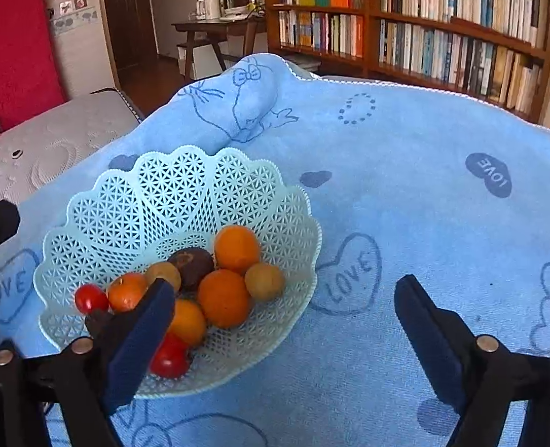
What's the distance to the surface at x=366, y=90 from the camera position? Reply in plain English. Estimated at 44 centimetres.
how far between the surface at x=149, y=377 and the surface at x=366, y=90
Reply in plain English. roughly 46 centimetres
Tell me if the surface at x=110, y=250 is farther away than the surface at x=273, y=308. Yes.
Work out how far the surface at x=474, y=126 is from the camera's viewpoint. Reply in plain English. It's roughly 36 centimetres from the lens.
